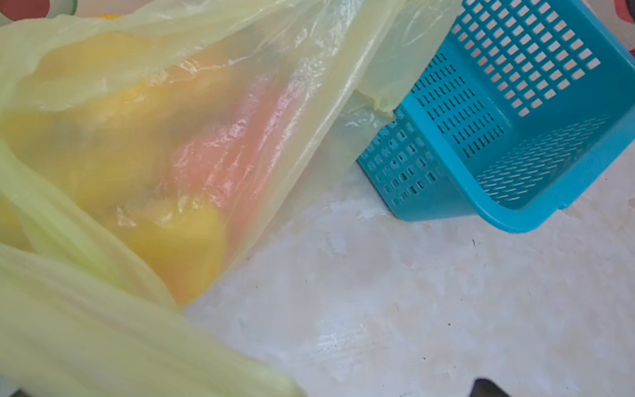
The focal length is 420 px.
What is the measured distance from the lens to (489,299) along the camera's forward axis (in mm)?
370

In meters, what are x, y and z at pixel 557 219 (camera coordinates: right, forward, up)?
(0.224, 0.442, -0.016)

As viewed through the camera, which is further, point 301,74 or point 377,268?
point 377,268

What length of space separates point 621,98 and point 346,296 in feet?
0.942

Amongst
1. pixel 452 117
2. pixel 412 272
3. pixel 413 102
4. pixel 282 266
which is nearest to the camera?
pixel 413 102

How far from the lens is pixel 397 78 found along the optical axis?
238mm

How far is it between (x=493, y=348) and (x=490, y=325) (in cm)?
1.6

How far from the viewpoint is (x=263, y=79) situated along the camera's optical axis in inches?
7.63

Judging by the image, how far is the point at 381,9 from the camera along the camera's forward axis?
195 millimetres

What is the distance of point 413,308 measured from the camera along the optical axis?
336 millimetres

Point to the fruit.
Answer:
(120, 128)

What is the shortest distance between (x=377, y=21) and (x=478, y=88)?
31.0 cm

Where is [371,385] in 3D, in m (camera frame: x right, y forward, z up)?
(0.033, 0.300, -0.114)

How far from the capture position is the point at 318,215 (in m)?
0.329

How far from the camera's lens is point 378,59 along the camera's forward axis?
221mm

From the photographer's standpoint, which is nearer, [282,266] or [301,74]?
[301,74]

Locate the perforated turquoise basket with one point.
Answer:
(515, 99)

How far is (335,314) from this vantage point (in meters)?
0.306

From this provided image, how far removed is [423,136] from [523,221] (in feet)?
0.235
